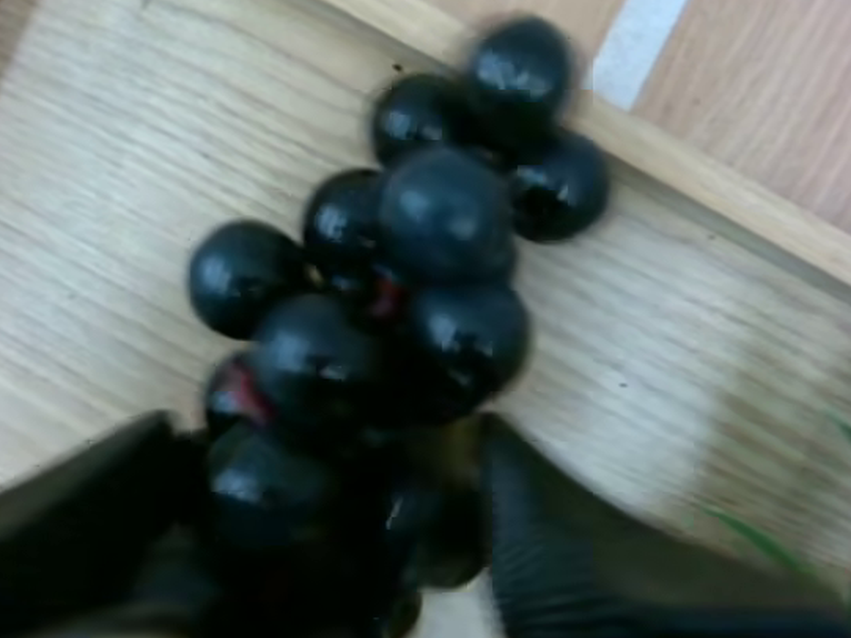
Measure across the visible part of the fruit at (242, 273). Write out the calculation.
Real size ≈ 1.9 cm
Opposite edges: (197, 312), (285, 237)
Size in pixels = √((285 − 197)² + (312 − 237)²) = 116 px
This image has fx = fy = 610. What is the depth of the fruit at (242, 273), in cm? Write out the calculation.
Distance from the camera = focal length × real size / size in pixels = 610 × 1.9 / 116 = 10.0 cm
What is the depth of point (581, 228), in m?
0.109
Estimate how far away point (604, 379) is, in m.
0.130
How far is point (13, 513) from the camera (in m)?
0.075
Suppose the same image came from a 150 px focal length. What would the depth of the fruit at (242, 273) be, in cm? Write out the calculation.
Distance from the camera = focal length × real size / size in pixels = 150 × 1.9 / 116 = 2.5 cm
